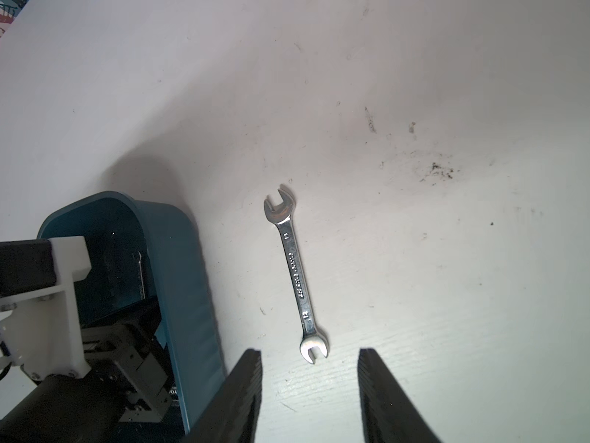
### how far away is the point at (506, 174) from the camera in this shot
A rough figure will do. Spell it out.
Seventeen centimetres

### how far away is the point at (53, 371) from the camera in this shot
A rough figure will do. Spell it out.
Seventeen centimetres

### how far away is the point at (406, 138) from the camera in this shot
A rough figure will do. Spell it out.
Nineteen centimetres

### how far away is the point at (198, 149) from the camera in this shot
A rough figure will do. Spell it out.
Twenty-six centimetres

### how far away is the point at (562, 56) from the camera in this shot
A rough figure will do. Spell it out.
Sixteen centimetres

